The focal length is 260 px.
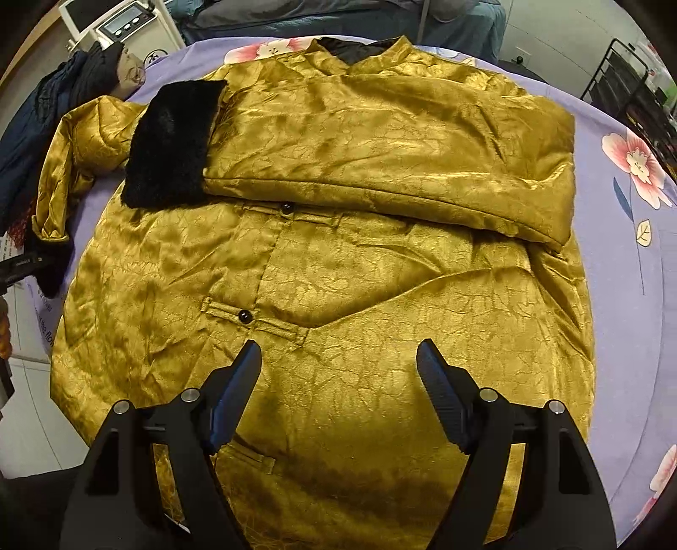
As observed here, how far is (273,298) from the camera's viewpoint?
0.174 meters

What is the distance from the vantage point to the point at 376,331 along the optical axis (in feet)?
0.522

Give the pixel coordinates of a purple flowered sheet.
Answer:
(626, 295)

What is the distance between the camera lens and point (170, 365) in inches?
6.25

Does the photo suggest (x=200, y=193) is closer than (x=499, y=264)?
No

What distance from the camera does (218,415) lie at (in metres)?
0.067

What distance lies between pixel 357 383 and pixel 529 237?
0.155m

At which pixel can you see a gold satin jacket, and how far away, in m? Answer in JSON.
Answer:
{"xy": [359, 295], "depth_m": 0.168}

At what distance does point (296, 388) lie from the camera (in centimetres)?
14.6

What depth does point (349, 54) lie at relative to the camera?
0.242 meters

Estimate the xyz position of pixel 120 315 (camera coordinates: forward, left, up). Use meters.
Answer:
(0.177, 0.201, -0.038)

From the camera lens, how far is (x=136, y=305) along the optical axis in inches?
7.03

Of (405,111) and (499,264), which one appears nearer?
(499,264)

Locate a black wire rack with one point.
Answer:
[634, 84]

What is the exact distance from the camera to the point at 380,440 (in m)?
0.122

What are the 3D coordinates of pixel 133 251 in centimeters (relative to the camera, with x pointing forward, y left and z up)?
(19.9, 20.3, 2.2)

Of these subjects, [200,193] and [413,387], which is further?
[200,193]

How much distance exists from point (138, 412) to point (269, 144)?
0.652ft

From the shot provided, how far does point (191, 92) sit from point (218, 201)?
139mm

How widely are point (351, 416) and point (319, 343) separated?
0.050 metres
